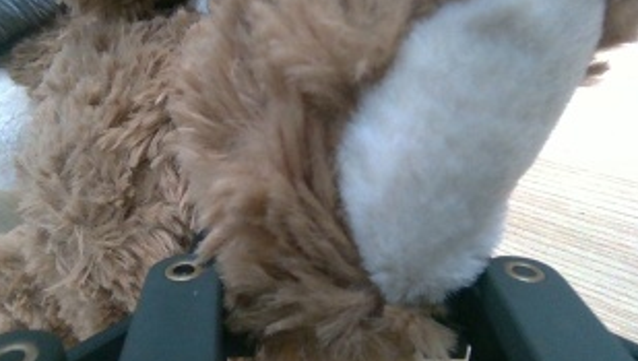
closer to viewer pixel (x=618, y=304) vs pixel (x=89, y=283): Pixel (x=89, y=283).
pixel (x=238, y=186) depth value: 7.3 cm.
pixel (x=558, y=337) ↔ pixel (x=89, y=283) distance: 8.7 cm.
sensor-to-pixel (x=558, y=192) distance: 18.5 cm.
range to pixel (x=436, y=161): 6.2 cm.
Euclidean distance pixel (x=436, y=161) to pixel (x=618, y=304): 12.2 cm.
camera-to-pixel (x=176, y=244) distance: 9.0 cm.
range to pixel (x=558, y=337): 5.9 cm.
